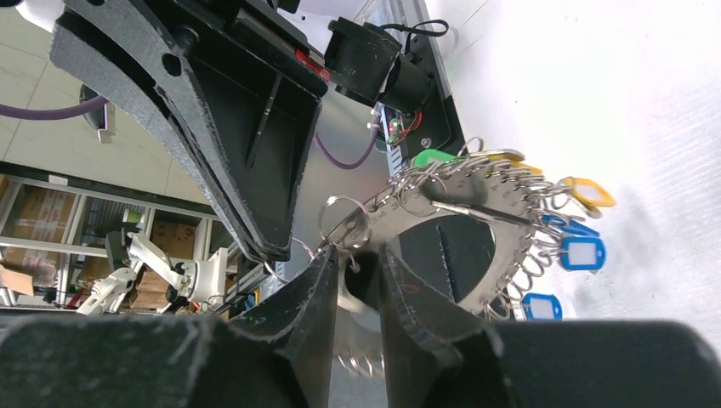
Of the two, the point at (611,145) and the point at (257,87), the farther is the point at (611,145).
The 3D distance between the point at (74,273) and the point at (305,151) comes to three hundred two centimetres.
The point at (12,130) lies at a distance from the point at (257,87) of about two hundred seventy-three centimetres.
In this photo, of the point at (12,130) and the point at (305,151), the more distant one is the point at (12,130).
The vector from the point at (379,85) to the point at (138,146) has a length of two hundred fifty centimetres.
